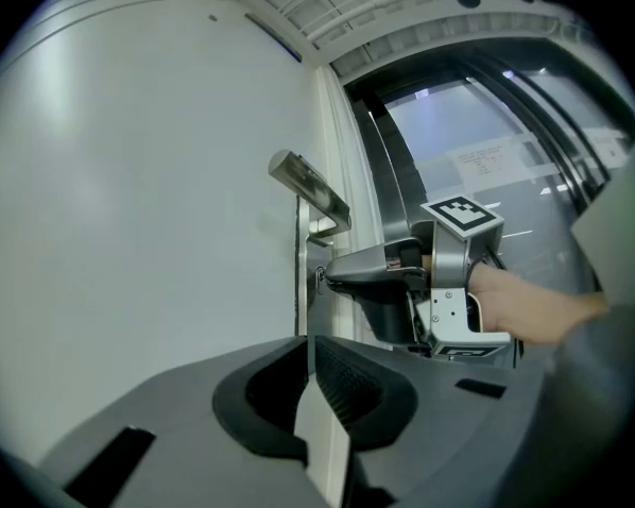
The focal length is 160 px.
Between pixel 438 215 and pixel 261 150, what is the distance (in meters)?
0.218

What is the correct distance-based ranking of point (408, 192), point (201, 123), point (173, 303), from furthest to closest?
point (408, 192) > point (201, 123) > point (173, 303)

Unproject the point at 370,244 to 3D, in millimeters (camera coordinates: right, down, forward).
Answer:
(104, -18, 310)

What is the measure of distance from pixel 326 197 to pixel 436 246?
108mm

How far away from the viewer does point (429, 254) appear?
139mm

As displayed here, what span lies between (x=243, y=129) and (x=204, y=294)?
0.200 m

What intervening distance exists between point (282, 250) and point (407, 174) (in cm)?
77.7

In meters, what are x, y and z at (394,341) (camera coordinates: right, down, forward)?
(0.083, 0.094, 0.150)

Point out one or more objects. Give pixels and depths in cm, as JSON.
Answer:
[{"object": "key", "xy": [318, 274], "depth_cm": 20.9}]

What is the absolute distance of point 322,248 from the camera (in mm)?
227

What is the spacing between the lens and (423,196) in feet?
2.004

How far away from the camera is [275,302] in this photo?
0.160 m

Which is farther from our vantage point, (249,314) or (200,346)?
(249,314)

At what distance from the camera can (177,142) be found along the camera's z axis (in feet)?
0.321

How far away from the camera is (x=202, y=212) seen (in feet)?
0.376

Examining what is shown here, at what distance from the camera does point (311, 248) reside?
20.9 cm

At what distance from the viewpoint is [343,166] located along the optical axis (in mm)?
325
